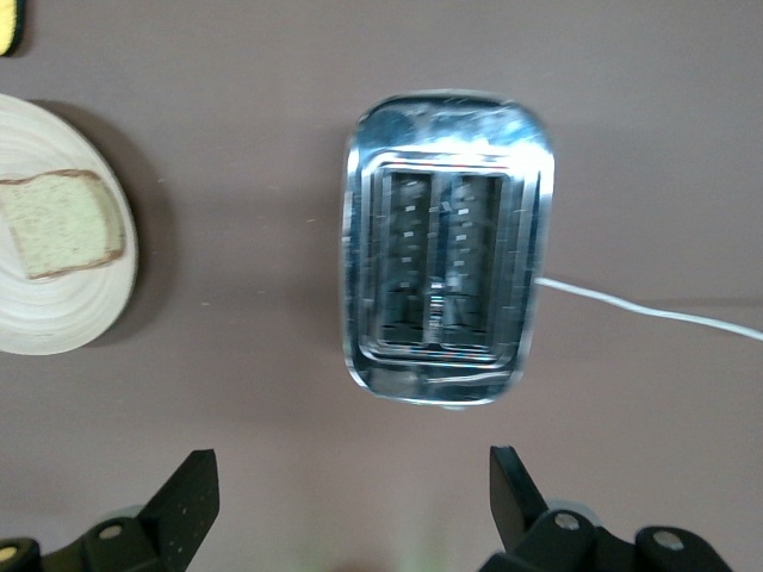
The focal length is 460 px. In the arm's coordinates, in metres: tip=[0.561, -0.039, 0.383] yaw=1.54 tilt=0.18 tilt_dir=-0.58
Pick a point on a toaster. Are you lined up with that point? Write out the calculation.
Toaster: at (447, 281)
Spot straight below the gripper: (393, 290)
Gap right in the picture ≈ 0.044 m
Gap up in the picture ≈ 0.010 m
Picture right, in the arm's axes = (cos(yaw), sin(yaw)) = (cos(1.54), sin(1.54)) = (0.031, 1.000)
Picture up, in the arm's axes = (-sin(yaw), cos(yaw)) = (-1.000, 0.031)
Move = gap right × picture right + gap up × picture up = 0.044 × (0.031, 1.000) + 0.010 × (-1.000, 0.031) = (-0.009, 0.044) m
New position = tip + move = (0.561, -0.039) + (-0.009, 0.044) = (0.552, 0.005) m
Distance to move = √((-0.009)² + 0.044²) = 0.045 m
Lined up (within 0.02 m)? 0.045 ≥ 0.02, so no
